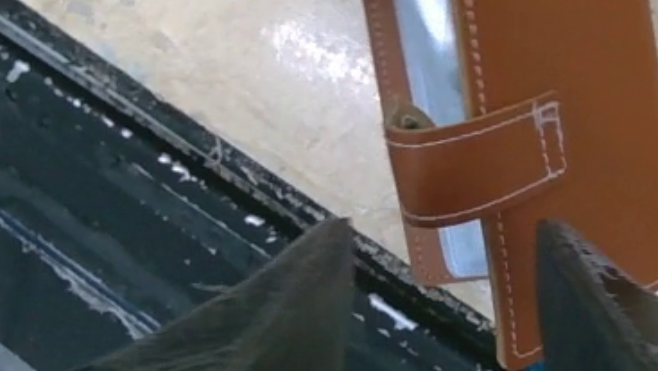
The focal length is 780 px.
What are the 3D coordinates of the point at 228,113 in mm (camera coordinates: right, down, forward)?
(-34, -25, 277)

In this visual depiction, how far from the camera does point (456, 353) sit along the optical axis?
25.6cm

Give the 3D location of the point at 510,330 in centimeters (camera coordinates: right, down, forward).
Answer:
(4.0, 3.2, 16.9)

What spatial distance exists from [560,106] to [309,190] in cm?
11.6

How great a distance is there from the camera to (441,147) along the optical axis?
0.514 ft

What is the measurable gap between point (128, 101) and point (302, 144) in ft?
0.23

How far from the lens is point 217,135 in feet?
0.92

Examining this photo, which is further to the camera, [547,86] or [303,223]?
[303,223]

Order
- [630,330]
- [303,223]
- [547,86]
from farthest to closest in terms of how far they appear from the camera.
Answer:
[303,223]
[547,86]
[630,330]

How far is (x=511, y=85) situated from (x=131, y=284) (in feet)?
0.63

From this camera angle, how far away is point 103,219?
0.31 meters

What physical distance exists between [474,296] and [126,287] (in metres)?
0.13

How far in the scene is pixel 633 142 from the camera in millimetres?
186

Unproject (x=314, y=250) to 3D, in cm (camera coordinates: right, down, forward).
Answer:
(-0.2, 1.0, 12.4)

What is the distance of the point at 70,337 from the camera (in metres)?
0.32

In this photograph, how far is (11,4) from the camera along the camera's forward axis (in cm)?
30.9

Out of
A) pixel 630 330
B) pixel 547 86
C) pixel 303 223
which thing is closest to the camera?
pixel 630 330

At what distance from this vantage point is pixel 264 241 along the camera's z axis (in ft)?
0.92

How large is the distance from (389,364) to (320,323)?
162 mm

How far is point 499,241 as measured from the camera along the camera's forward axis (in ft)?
0.55

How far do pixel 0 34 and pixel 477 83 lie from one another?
219 millimetres
